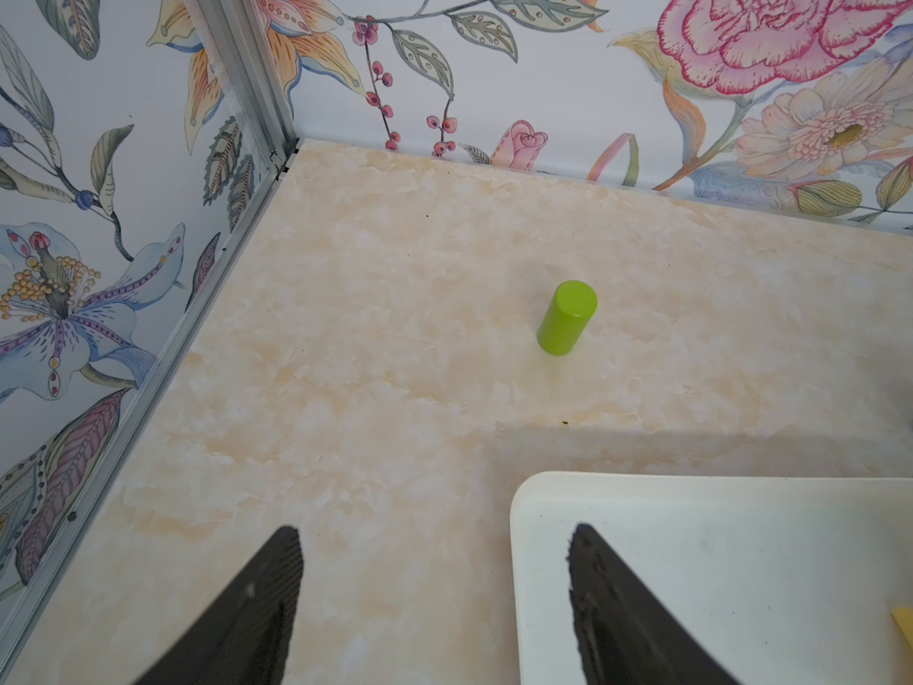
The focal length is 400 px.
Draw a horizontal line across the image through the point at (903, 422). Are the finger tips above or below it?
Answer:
In the image, the finger tips are below the point at (903, 422).
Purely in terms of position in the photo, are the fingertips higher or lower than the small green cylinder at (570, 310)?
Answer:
In the photo, the fingertips appear lower than the small green cylinder at (570, 310).
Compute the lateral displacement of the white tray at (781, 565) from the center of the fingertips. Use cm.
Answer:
My estimate is 21.5 cm right.
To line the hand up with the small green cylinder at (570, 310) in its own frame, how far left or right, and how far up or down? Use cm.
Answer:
It's 9.1 cm right and 2.8 cm down in the gripper's frame.
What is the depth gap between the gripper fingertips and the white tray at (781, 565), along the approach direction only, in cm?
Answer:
Looks like 9.6 cm.
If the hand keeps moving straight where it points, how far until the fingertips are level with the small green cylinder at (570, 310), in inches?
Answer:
7.2 in ahead.
